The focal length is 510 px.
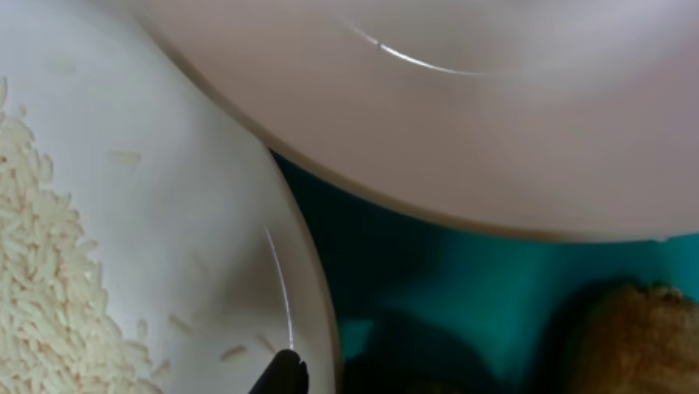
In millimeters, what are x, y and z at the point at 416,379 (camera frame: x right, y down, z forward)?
(15, 40, 112)

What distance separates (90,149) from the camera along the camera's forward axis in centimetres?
10.1

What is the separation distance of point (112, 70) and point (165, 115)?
0.045 ft

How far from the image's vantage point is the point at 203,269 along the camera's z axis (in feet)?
0.34

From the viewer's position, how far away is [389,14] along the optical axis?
9.7 cm

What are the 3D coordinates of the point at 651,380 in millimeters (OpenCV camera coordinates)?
(52, 32, 89)

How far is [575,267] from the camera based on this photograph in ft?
0.35

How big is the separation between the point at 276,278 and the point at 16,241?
57 mm

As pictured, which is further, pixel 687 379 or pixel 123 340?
pixel 123 340

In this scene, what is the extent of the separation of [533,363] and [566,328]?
11 mm

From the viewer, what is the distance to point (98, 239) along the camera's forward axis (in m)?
0.10

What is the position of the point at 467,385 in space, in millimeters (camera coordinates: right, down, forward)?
(26, 42, 113)

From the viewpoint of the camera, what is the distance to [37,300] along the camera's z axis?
0.11 meters

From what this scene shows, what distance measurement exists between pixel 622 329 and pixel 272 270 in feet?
0.22

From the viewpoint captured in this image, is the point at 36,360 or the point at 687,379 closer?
the point at 687,379

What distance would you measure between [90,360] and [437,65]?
0.318 feet

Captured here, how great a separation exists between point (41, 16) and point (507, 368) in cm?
12.1

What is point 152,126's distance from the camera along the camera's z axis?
9.9 centimetres

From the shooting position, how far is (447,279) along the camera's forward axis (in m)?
0.11

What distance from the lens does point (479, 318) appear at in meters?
0.11
